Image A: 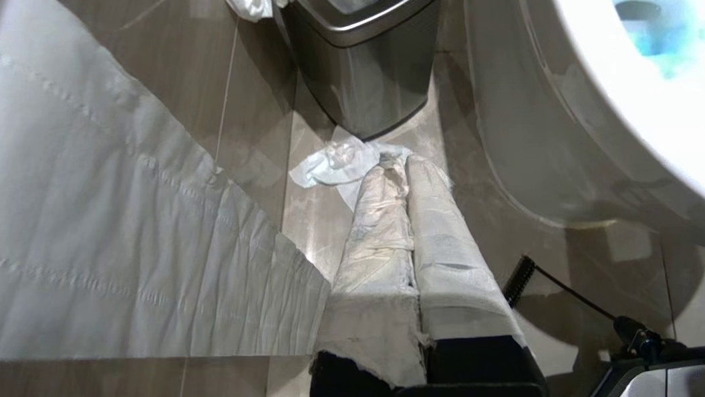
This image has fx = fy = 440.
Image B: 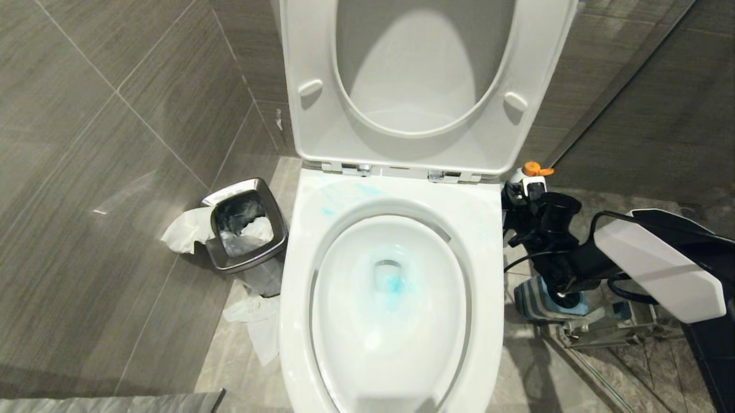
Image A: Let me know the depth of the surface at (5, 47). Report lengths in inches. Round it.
5 in

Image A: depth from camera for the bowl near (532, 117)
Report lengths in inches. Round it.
23 in

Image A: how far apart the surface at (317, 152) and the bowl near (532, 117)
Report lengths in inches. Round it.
14 in

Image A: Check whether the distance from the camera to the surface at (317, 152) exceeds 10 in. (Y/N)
Y

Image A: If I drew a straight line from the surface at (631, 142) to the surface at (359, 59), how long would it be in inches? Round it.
13 in

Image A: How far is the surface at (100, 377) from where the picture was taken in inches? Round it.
12 in

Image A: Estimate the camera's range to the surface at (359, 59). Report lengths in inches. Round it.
22 in

